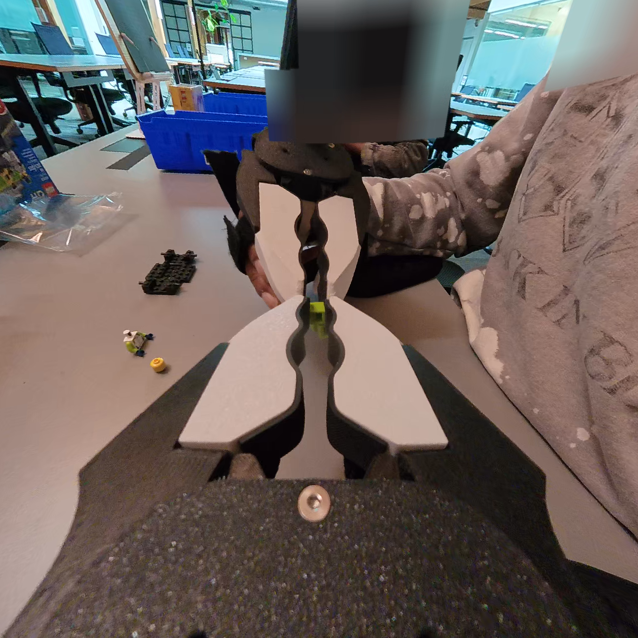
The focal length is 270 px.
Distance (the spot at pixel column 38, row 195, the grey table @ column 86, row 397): 40.4 cm
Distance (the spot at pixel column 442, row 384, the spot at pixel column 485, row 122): 370.9 cm
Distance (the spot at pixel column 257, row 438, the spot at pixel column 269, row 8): 725.9 cm
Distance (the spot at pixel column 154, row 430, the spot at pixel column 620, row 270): 25.5 cm
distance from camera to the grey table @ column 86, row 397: 20.7 cm
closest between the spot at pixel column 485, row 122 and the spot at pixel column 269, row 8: the spot at pixel column 485, row 122
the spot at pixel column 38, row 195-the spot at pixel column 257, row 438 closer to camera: the spot at pixel column 257, row 438
